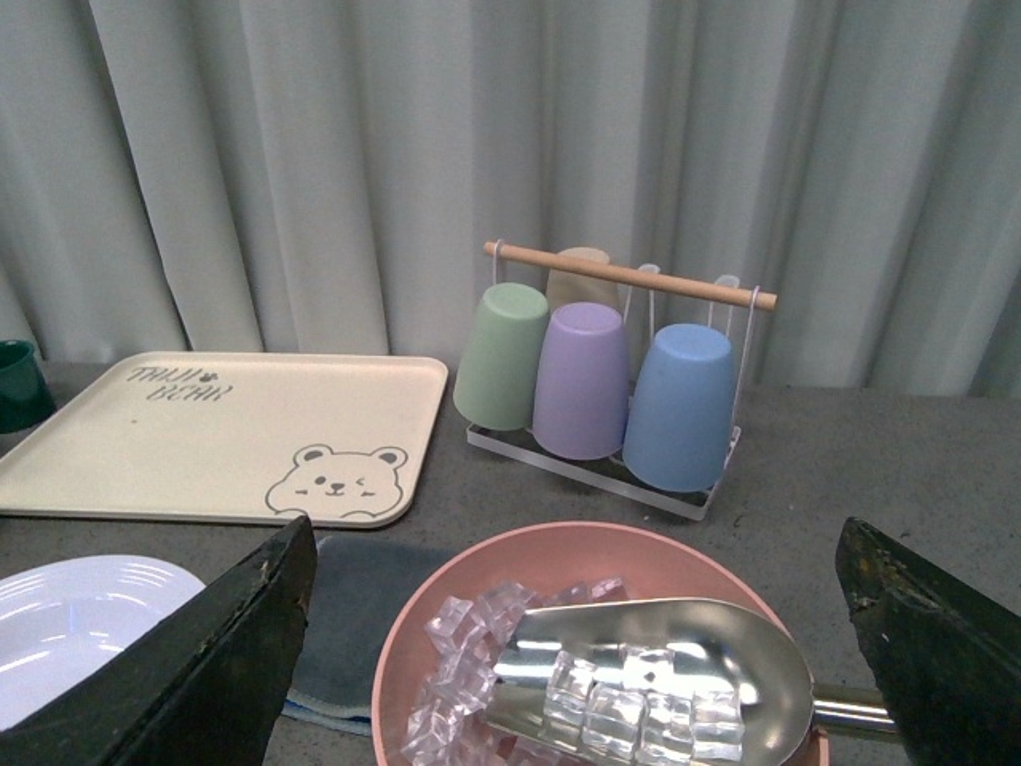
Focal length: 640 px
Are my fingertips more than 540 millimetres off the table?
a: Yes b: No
b
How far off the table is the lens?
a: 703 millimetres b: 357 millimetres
b
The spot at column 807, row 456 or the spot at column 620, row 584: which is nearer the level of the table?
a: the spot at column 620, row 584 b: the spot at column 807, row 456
b
